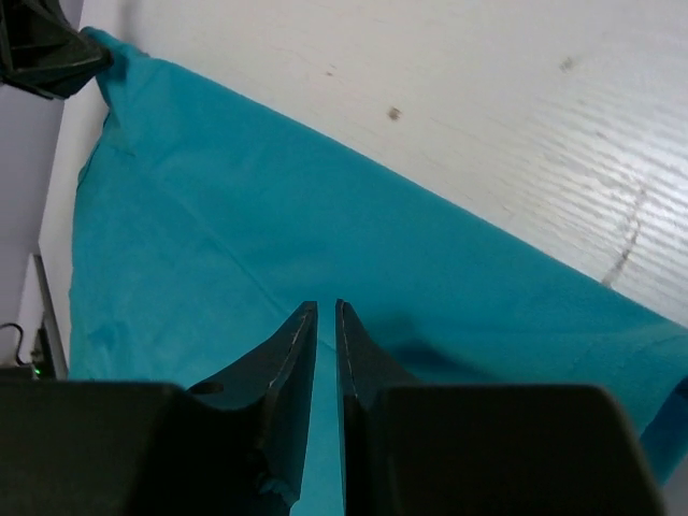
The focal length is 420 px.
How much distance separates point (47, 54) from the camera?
1.233ft

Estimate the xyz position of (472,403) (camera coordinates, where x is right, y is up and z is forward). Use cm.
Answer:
(1.0, -1.1, 3.2)

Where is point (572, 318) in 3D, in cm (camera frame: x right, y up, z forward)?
(7.1, -1.7, 13.0)

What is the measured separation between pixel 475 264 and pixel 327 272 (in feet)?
0.252

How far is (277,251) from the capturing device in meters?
0.233

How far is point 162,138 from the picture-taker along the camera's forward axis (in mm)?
333

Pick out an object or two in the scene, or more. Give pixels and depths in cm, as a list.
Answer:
- cloth [270, 205]: 24.1 cm

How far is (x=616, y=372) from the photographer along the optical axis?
0.115 m

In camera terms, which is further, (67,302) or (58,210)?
(58,210)

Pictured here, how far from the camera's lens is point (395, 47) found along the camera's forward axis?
0.194m

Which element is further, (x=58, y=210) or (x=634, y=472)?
(x=58, y=210)

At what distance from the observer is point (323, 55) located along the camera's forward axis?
0.756ft

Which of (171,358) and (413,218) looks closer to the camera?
(413,218)

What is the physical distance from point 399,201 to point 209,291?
170 mm

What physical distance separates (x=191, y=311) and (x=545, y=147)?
260 mm

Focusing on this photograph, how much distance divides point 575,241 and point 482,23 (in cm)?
9.4

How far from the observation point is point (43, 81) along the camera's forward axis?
38.4 cm

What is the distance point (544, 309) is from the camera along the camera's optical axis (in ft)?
0.447
